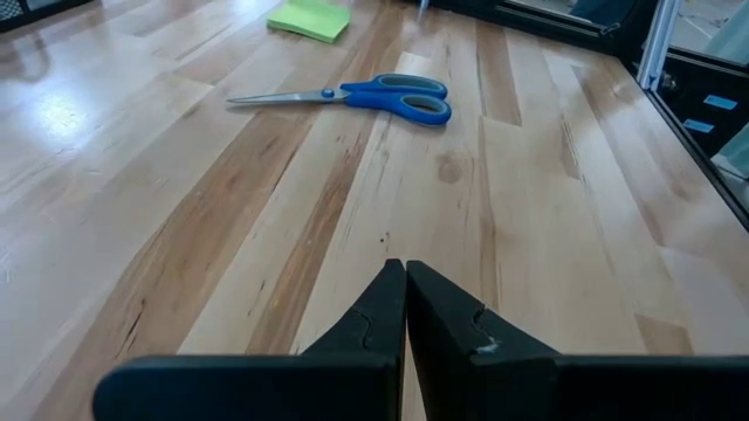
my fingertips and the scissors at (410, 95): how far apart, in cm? Approx. 25.5 centimeters.
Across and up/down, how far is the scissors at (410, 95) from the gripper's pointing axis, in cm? 1.8 centimeters right, 4.0 centimeters up.
